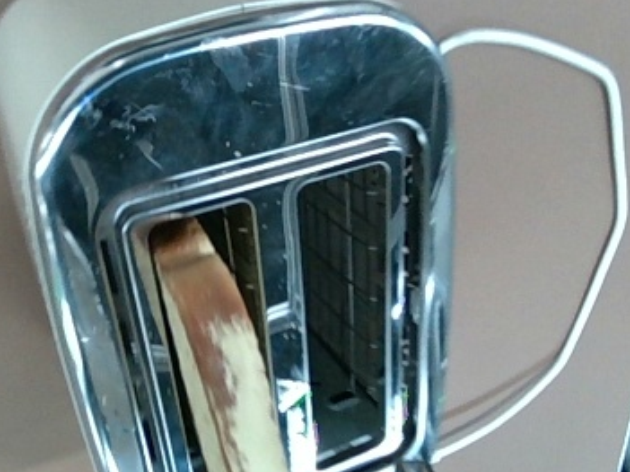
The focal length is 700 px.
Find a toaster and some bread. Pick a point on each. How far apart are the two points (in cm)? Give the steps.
Toaster: pixel (266, 106), depth: about 21.4 cm
Bread: pixel (210, 331), depth: about 19.7 cm
Gap in the image plane: about 6.8 cm
Depth gap = 21.4 - 19.7 = 1.7 cm
Distance = sqrt(gap in the image plane^2 + depth gap^2) = sqrt(6.8^2 + 1.7^2) = 7.0 cm
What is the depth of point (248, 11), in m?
0.21
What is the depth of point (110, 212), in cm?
21.0
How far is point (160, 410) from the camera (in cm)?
25.1
